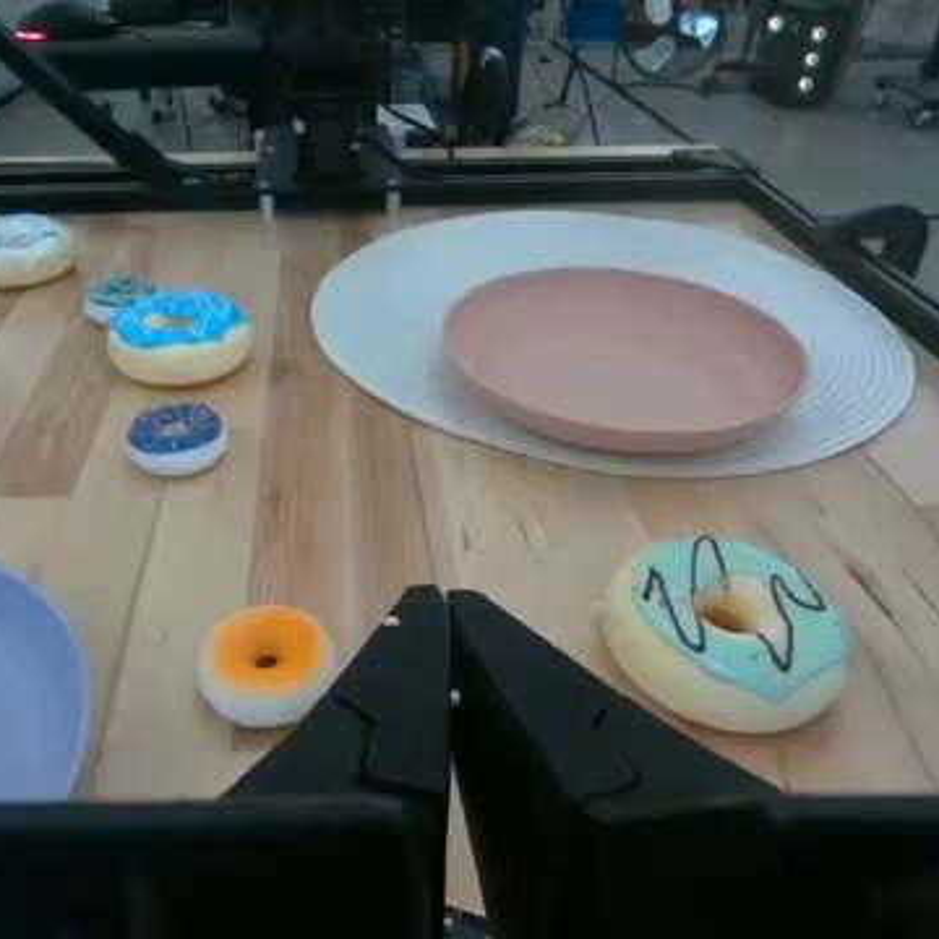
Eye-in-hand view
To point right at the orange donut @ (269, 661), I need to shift 1.7 inches to the left and 4.4 inches down.
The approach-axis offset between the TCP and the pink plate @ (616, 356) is 15.2 inches.
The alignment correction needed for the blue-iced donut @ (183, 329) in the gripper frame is 4.4 inches to the left and 1.4 inches down.
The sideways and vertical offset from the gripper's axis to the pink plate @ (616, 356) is 5.3 inches to the right and 2.0 inches down.
